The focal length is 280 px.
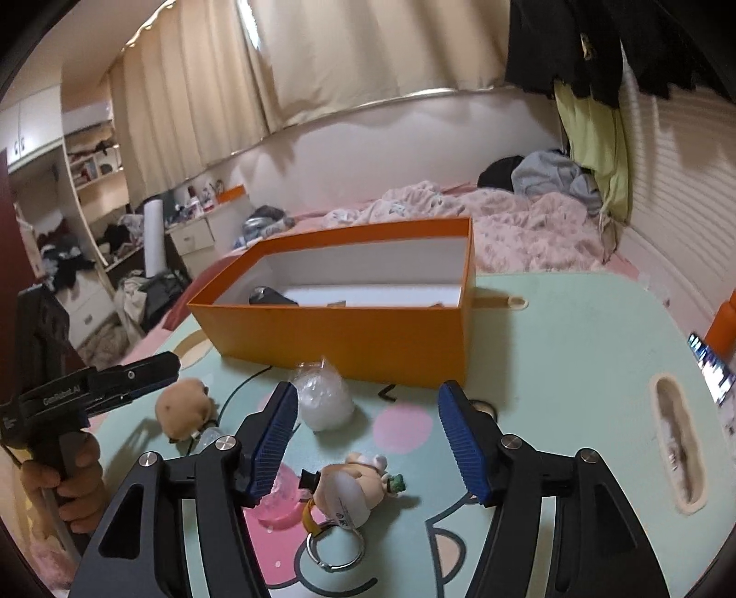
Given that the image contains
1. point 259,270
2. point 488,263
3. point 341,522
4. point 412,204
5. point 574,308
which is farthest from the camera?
point 412,204

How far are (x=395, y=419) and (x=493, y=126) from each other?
1.462 metres

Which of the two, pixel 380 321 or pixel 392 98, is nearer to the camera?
pixel 380 321

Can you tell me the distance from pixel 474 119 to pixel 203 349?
57.11 inches

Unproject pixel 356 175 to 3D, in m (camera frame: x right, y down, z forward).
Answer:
(-0.062, -0.756, 1.422)

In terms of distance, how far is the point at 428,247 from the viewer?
0.252 meters

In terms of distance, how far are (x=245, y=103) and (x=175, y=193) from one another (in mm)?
1018

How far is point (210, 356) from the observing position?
0.891 ft

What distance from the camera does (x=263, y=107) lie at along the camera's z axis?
46.34 inches

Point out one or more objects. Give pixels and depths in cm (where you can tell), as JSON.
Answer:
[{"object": "tan plush toy", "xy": [183, 409], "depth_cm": 17.7}, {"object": "figurine keychain", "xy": [354, 492], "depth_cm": 10.6}, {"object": "pale green table", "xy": [574, 349], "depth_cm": 16.6}, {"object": "crumpled clear plastic bag", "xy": [324, 403]}, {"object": "open orange box", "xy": [349, 335], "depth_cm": 17.0}]

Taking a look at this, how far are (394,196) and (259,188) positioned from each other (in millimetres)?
1003

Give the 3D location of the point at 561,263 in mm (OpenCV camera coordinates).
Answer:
(462, -118, 552)

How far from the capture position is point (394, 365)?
176 mm

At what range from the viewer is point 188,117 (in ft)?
4.102

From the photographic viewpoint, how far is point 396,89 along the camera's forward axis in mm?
1043

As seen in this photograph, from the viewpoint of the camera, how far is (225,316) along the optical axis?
0.695ft

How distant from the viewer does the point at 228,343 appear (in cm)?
24.2

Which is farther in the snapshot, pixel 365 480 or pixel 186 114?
pixel 186 114
